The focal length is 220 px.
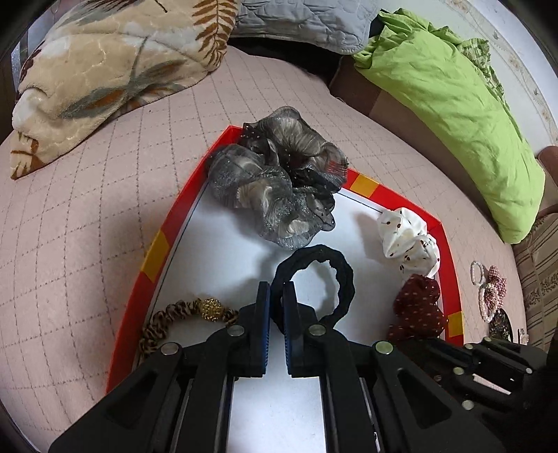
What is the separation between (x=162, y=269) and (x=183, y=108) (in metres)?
0.20

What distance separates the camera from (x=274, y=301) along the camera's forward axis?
11.8 centimetres

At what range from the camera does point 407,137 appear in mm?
397

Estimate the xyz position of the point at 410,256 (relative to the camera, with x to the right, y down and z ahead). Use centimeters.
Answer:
(10.6, 1.9, 14.5)

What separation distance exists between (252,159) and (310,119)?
218 mm

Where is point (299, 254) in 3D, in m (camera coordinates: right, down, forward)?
(0.013, 0.012, 0.122)

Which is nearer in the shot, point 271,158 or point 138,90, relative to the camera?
point 271,158

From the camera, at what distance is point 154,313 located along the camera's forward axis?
0.10m

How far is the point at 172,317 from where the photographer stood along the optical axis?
0.328 ft

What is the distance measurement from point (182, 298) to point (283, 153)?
116 millimetres

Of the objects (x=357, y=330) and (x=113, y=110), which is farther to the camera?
(x=113, y=110)

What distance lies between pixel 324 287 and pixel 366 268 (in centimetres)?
4.6

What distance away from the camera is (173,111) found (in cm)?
20.3

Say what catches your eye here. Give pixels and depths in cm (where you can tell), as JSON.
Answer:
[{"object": "black hair tie", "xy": [344, 278]}, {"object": "green blanket", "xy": [446, 91]}, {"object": "white patterned scrunchie", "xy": [408, 240], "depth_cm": 14.6}, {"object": "gold bead", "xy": [210, 309], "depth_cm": 10.8}, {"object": "grey pillow", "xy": [299, 17]}, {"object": "grey sheer scrunchie", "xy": [279, 188], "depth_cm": 12.1}]

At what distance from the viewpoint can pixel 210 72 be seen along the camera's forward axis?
10.90 inches

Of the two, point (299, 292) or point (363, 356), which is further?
point (299, 292)

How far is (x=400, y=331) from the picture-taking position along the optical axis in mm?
116

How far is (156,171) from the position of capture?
0.511ft
